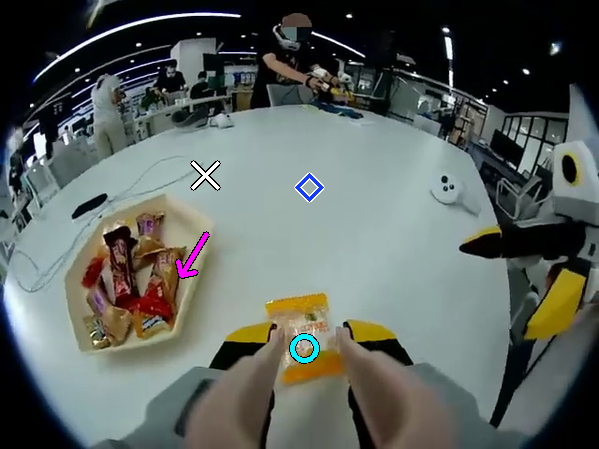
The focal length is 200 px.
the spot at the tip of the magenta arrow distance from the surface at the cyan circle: 13 centimeters
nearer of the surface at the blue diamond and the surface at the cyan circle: the surface at the cyan circle
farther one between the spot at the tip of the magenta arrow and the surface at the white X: the surface at the white X
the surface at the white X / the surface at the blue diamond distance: 19 centimeters
